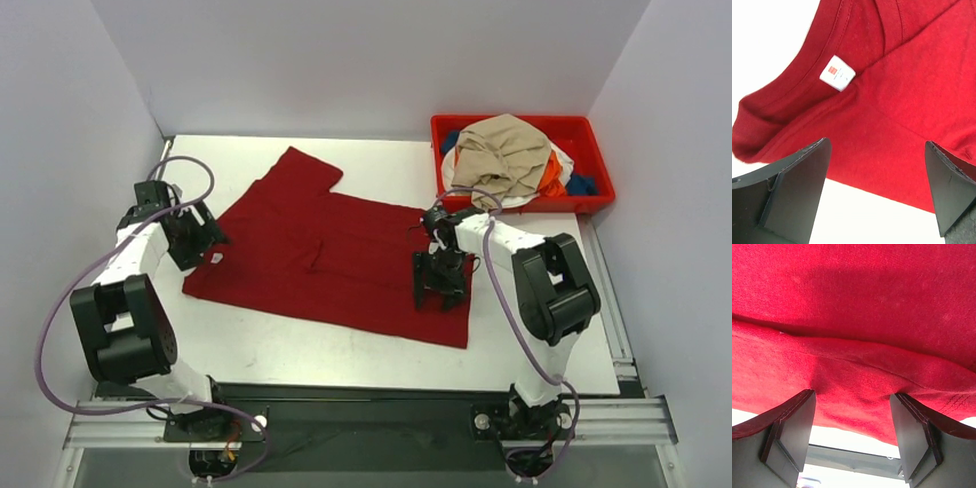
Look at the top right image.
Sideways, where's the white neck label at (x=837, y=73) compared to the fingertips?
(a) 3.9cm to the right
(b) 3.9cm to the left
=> b
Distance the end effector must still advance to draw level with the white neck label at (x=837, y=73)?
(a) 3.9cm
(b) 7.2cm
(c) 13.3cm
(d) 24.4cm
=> b
